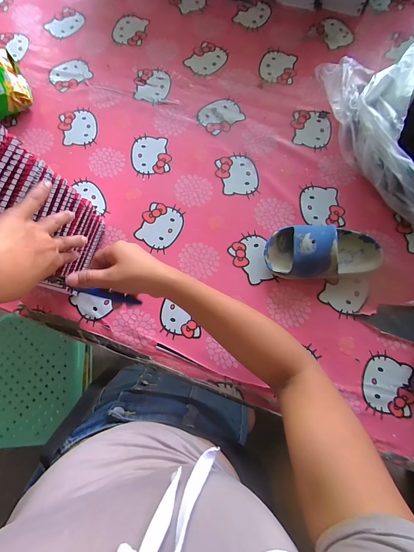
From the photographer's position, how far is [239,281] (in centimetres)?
42.7

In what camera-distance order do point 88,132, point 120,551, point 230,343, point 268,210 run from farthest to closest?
point 88,132 → point 268,210 → point 230,343 → point 120,551

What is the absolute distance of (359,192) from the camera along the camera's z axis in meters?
0.447

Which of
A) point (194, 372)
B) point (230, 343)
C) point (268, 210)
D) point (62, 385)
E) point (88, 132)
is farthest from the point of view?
point (62, 385)

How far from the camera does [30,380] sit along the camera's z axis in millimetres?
658

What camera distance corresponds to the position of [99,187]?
1.558 feet

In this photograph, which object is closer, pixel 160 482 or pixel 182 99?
pixel 160 482

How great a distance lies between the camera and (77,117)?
0.511m

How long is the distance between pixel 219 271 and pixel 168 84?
1.305ft

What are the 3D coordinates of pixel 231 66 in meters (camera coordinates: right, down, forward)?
(0.050, -0.425, 0.534)

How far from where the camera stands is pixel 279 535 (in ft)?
0.627

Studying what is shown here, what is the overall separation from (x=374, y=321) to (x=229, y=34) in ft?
2.102

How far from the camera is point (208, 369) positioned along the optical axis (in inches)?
15.65

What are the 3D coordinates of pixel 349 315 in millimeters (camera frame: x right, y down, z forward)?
(223, 61, 412)

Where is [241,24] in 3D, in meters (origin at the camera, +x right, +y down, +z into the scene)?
(0.074, -0.540, 0.565)

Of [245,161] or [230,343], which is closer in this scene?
[230,343]

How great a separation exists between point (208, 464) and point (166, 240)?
1.072 ft

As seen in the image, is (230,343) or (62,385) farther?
(62,385)

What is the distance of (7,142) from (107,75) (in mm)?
410

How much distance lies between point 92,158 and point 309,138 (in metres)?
0.404

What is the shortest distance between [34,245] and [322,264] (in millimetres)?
357

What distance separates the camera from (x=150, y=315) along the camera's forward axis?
418 millimetres

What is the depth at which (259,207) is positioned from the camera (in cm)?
45.9
